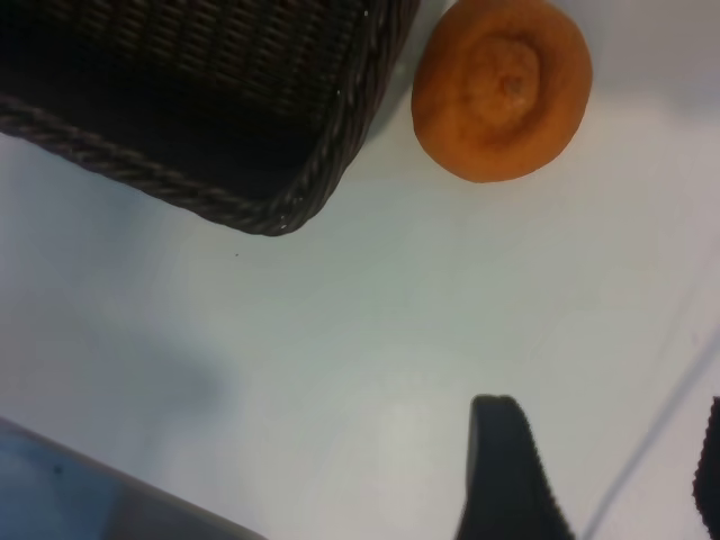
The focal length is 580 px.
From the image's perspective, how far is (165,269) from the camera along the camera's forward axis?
1.227 ft

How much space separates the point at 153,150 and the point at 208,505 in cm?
23.6

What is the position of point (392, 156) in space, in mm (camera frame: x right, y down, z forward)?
(17, -60, 342)

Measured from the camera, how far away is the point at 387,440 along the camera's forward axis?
0.355 meters

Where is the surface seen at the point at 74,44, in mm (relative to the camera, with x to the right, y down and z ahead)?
(-180, -133, 363)

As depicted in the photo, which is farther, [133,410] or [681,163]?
[133,410]

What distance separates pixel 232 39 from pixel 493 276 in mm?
209

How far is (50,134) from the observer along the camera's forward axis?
0.949ft

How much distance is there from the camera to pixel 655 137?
0.316m

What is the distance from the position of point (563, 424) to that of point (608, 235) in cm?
11.1

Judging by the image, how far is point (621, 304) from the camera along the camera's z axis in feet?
1.066

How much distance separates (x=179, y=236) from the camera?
37.1 centimetres

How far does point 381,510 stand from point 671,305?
20.9 cm

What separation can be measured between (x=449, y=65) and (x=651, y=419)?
224 mm

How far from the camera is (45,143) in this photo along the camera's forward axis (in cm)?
29.2

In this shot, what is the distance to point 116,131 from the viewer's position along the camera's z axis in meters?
0.293

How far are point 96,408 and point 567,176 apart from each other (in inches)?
13.16

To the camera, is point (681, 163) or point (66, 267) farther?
point (66, 267)

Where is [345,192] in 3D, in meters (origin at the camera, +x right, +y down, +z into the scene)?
(-0.011, -0.039, 0.349)

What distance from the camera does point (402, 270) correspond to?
1.135ft
